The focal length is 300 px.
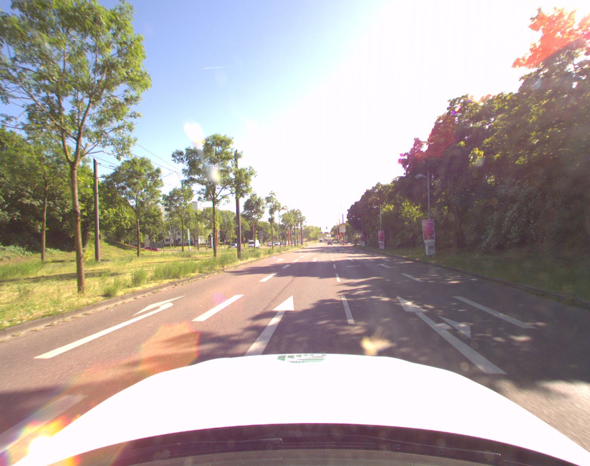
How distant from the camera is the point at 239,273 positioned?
1464 centimetres

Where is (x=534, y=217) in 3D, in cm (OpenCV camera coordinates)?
(1328, -82, 1675)

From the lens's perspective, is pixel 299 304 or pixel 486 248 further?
pixel 486 248

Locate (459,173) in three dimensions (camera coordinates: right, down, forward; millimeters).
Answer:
(11233, -4019, 20783)

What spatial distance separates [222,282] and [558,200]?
16.7 metres

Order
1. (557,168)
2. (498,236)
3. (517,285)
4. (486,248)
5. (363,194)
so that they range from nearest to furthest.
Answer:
(517,285) < (557,168) < (498,236) < (486,248) < (363,194)

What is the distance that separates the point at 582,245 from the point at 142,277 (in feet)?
57.3

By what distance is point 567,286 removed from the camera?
8.07 metres

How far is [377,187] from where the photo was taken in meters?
54.1

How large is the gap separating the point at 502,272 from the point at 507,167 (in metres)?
4.34

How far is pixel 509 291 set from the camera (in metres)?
8.63

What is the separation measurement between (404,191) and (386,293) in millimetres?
17964

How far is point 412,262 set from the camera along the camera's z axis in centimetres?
2052

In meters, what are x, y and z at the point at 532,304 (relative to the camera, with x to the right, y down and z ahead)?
(5.44, 1.62, 6.90)

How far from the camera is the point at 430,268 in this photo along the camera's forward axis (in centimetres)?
1578

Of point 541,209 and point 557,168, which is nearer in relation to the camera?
point 557,168

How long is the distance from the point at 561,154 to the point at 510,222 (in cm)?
805

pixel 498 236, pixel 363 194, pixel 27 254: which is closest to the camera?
pixel 498 236

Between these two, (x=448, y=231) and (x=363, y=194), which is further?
(x=363, y=194)

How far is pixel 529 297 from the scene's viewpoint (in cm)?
766

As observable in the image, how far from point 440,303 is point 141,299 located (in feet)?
25.2

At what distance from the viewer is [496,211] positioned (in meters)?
23.1

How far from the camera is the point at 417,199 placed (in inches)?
1029
